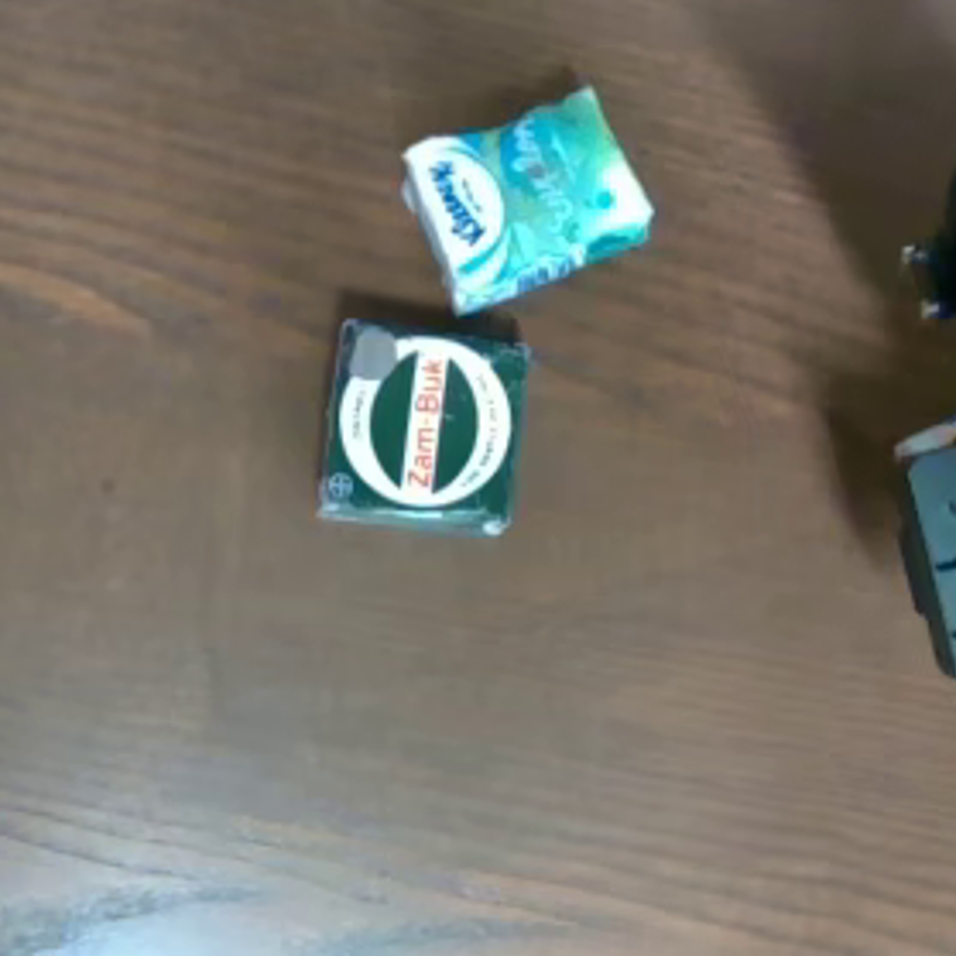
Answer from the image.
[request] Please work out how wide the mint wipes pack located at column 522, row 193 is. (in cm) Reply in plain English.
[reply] 6.9 centimetres wide.
